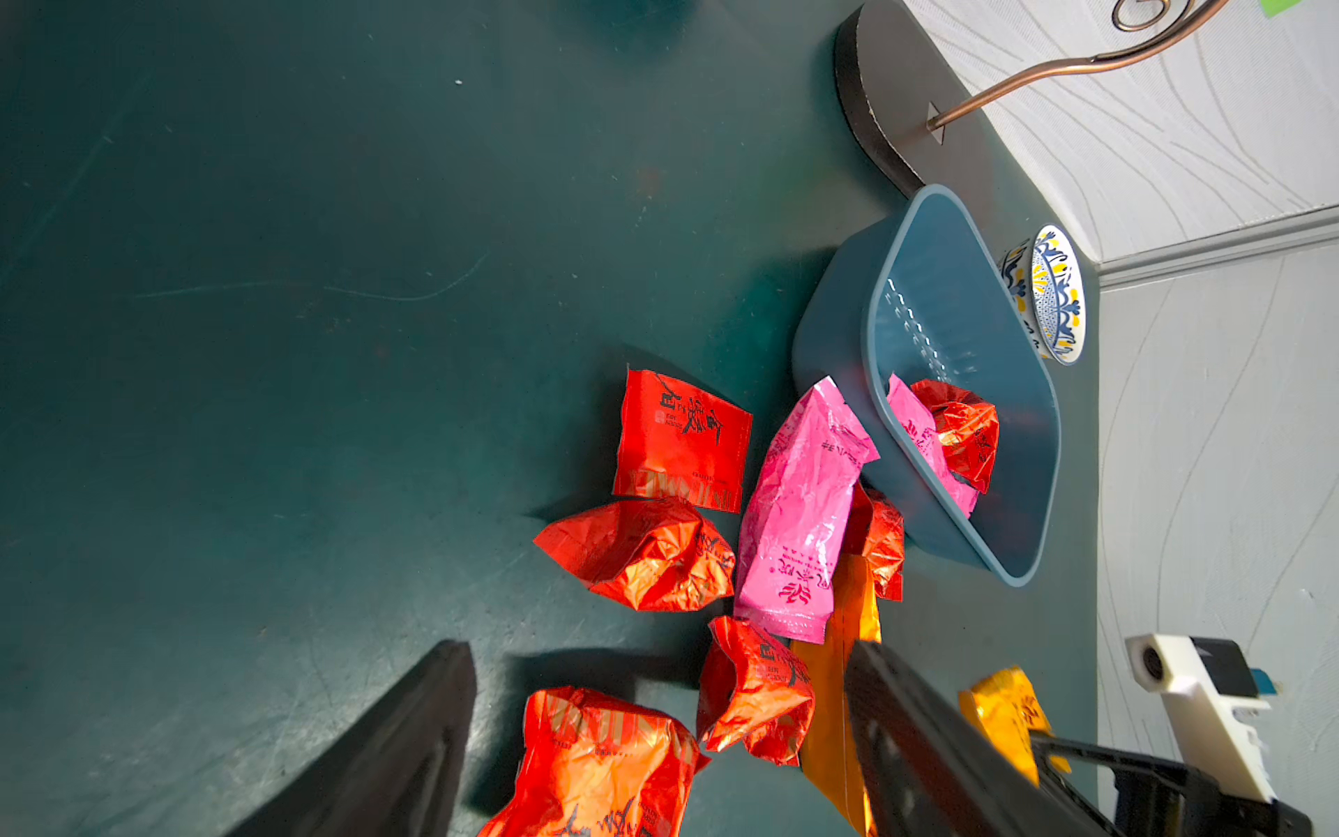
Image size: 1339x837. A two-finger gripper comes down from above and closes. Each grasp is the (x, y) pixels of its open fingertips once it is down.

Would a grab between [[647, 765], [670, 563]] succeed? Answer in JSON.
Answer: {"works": false, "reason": "finger_hits_object"}

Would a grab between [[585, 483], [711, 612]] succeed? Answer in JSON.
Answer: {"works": true}

